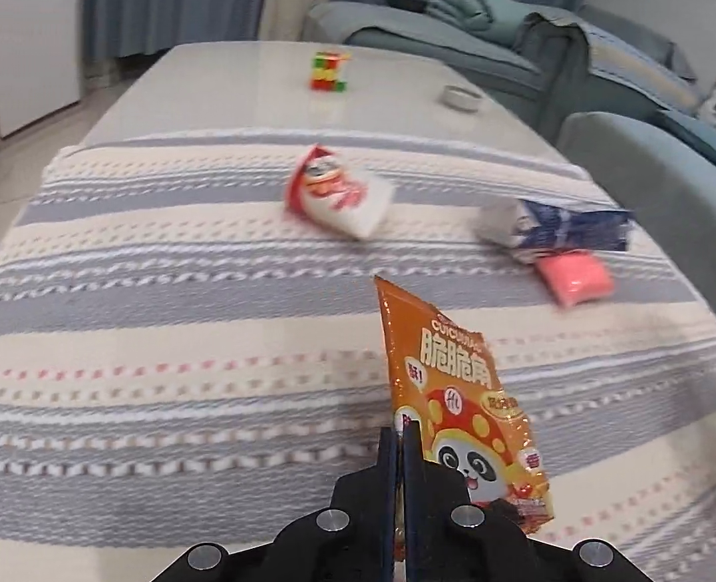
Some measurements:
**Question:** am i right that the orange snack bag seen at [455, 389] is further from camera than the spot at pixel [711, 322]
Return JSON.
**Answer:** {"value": false}

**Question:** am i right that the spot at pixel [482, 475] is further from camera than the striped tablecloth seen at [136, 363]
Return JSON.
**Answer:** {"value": false}

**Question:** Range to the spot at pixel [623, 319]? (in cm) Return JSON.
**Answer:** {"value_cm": 29.2}

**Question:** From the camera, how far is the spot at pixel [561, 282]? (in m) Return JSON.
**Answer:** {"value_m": 0.285}

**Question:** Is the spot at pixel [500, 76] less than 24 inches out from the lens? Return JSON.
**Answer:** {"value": false}

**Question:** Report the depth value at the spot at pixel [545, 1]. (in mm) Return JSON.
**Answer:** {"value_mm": 1811}

